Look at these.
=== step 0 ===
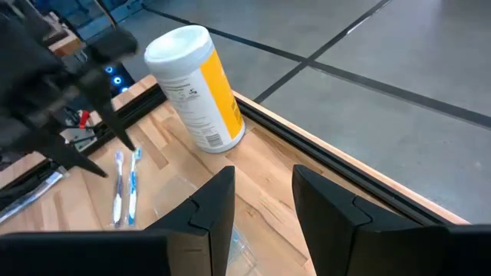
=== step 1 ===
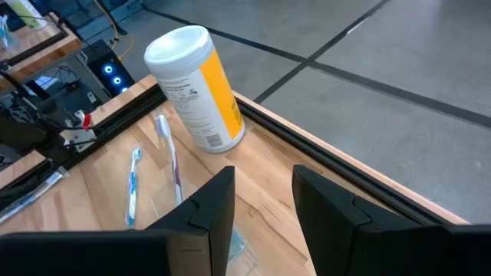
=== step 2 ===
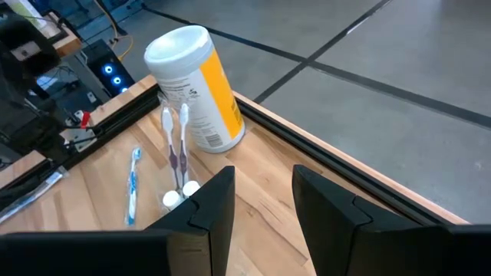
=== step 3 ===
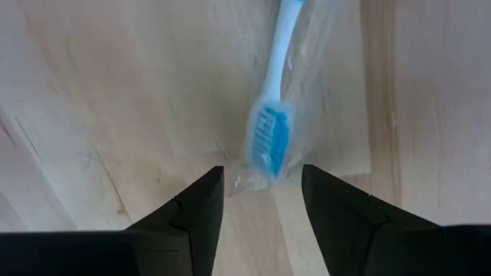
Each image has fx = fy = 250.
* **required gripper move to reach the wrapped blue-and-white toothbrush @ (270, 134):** right 0 mm; up 20 mm; forward 1 mm
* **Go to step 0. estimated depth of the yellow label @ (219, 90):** 405 mm
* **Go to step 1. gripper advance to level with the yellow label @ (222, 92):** 315 mm
